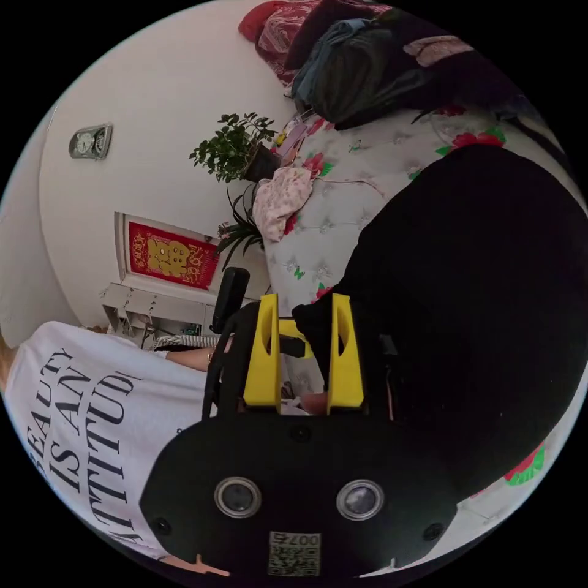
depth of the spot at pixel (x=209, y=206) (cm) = 127.1
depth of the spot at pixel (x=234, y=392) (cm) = 6.0
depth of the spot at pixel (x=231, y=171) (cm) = 73.0
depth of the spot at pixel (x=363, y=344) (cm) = 7.7
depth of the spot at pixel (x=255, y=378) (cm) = 6.6
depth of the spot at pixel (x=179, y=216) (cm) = 123.9
